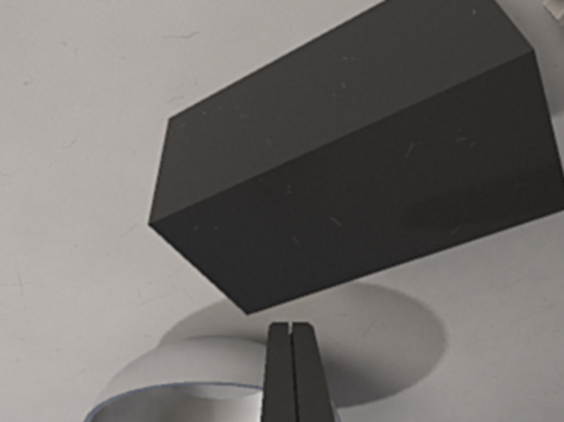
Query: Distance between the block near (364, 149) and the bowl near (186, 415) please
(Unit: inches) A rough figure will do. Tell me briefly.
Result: About 9 inches apart.
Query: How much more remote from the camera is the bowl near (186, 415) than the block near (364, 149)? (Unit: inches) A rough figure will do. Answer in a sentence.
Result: That's about 7 inches.
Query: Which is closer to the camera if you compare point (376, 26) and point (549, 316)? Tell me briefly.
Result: Closer: point (376, 26)
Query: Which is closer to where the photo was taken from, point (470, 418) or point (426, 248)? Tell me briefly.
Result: point (426, 248)
